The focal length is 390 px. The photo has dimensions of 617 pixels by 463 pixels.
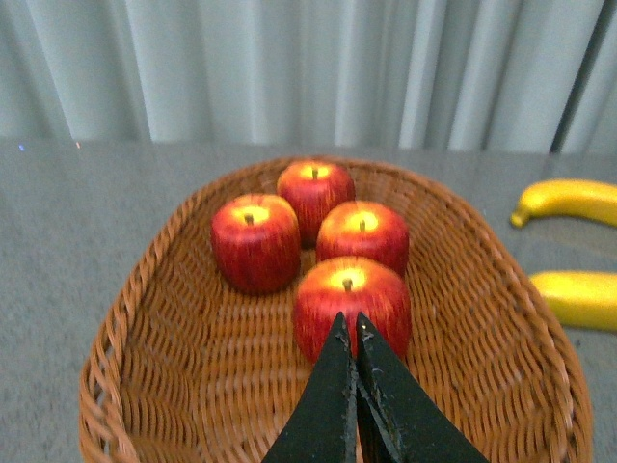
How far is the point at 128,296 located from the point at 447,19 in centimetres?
55.5

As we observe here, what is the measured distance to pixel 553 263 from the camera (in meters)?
0.363

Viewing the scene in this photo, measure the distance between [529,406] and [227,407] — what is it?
0.161 meters

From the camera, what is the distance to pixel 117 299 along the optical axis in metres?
0.219

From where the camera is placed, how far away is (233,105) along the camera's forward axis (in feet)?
2.027

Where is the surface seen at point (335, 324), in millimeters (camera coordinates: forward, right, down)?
(89, 6, 20)

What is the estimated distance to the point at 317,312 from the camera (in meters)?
0.211

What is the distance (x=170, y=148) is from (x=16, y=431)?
0.472 metres

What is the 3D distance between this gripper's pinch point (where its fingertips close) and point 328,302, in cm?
11.0

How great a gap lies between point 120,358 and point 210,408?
0.064 m

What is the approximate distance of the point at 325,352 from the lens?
0.080 meters

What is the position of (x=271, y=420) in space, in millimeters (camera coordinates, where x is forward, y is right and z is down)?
(218, -21, 104)

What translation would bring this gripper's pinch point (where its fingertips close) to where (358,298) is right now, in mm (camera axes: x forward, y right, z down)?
(108, 18, 12)

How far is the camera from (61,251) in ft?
1.209

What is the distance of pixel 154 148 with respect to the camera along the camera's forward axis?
2.013 feet

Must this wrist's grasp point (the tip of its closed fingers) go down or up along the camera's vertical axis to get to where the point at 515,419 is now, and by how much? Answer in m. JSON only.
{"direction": "down", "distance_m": 0.069}

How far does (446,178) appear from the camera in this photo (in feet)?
1.730

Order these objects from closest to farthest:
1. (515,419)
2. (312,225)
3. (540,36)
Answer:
(515,419) < (312,225) < (540,36)

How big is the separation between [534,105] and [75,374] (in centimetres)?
66.6

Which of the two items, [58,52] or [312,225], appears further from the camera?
[58,52]

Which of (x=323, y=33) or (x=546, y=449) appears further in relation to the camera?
(x=323, y=33)

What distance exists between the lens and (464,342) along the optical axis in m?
0.247

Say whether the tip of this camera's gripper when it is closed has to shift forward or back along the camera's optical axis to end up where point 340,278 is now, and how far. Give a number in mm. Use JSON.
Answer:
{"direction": "forward", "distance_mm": 124}

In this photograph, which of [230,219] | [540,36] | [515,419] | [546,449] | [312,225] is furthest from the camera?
[540,36]

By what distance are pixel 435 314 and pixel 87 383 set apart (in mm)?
225

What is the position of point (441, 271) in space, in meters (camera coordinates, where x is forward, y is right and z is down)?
(0.302, 0.105, 0.027)

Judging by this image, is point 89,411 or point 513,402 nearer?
point 89,411
